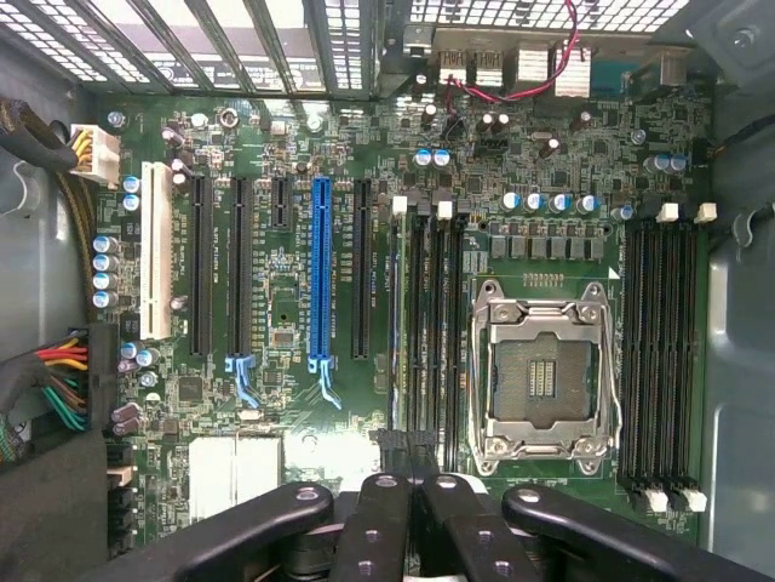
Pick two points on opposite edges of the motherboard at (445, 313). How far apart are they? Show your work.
Actual size ≈ 31.9 cm
Endpoints: (101, 315), (704, 312)
Size in the image = √((704 - 101)² + (315 - 312)²) = 603 px
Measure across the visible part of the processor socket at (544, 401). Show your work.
Actual size ≈ 8.3 cm
Endpoints: (544, 300), (544, 458)
Size in the image = 458 - 300 = 158 px
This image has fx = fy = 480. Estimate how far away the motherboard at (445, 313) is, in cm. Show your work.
Distance from the camera = focal length × actual size / size in the image = 480 × 31.9 / 603 = 25.4 cm
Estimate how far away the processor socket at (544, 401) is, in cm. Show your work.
Distance from the camera = focal length × actual size / size in the image = 480 × 8.3 / 158 = 25.2 cm
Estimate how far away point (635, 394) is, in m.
0.254
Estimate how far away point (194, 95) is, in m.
0.244
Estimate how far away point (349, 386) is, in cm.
25.0
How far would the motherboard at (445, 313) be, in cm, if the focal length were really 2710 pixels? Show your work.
Distance from the camera = focal length × actual size / size in the image = 2710 × 31.9 / 603 = 143.4 cm
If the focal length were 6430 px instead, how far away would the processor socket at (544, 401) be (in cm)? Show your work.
Distance from the camera = focal length × actual size / size in the image = 6430 × 8.3 / 158 = 337.8 cm
